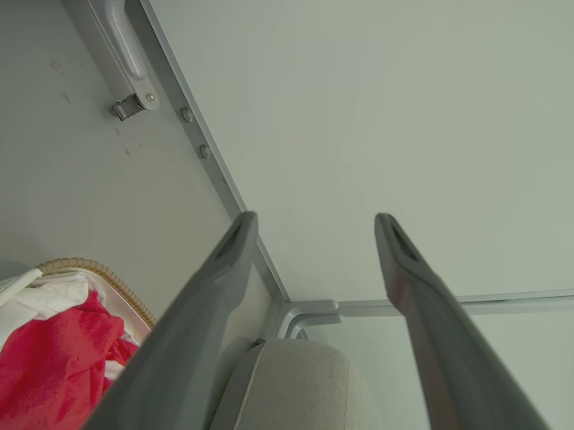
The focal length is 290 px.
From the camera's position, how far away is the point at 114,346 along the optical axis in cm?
40.2

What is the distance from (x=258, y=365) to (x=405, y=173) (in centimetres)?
55.5

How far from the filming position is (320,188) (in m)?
0.710

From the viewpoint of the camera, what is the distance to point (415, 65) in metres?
0.502

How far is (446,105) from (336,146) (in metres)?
0.229

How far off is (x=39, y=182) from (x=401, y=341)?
3.419 feet

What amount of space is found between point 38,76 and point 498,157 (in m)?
0.822

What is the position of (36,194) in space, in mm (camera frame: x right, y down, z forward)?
(-365, -30, 437)

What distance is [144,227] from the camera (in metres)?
0.603

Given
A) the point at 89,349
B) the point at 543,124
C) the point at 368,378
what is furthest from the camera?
the point at 368,378

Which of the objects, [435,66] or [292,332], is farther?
[292,332]

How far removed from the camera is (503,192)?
0.588 meters

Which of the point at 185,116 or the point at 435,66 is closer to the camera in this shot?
the point at 435,66

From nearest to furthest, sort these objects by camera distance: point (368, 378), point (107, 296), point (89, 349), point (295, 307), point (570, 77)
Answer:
point (89, 349), point (107, 296), point (570, 77), point (295, 307), point (368, 378)

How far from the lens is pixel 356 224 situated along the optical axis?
74.6cm

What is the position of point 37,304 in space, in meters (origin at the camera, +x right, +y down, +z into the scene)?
(-0.250, 0.090, 0.303)

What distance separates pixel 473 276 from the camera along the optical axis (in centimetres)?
74.9

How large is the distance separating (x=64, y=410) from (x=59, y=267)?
0.140m

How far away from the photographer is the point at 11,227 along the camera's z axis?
404mm

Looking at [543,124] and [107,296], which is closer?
[107,296]

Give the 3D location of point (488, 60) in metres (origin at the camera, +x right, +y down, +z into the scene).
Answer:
(0.347, -0.266, 0.461)

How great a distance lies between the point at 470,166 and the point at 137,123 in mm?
698

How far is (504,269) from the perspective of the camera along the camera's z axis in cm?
70.6
